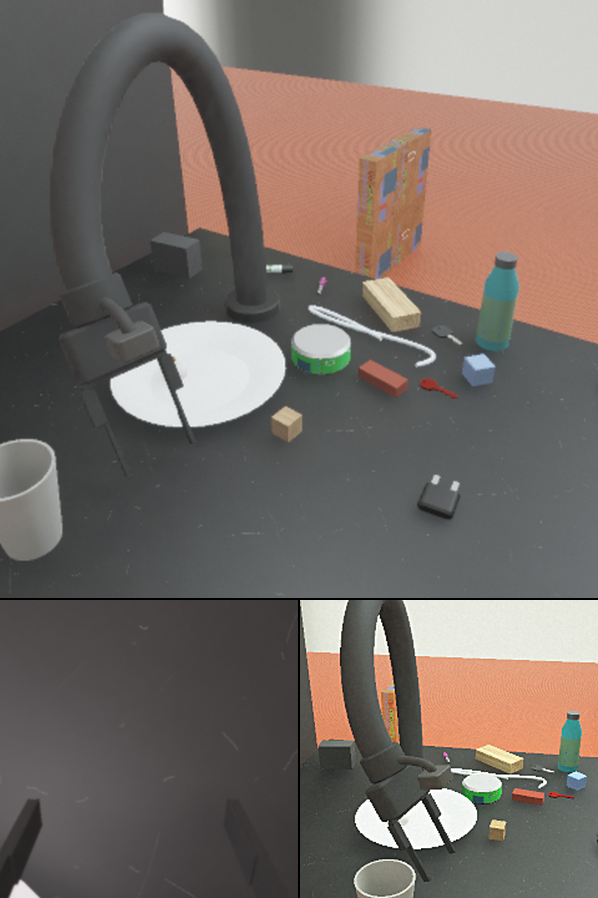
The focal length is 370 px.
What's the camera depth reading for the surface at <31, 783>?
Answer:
6.8 inches
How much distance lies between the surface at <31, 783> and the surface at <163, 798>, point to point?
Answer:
2.5 inches
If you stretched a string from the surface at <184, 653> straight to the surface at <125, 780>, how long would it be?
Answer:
2.7 inches
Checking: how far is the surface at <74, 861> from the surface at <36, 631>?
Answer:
4.7 inches
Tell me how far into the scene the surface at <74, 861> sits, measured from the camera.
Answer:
6.5 inches
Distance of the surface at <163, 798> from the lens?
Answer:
6.7 inches
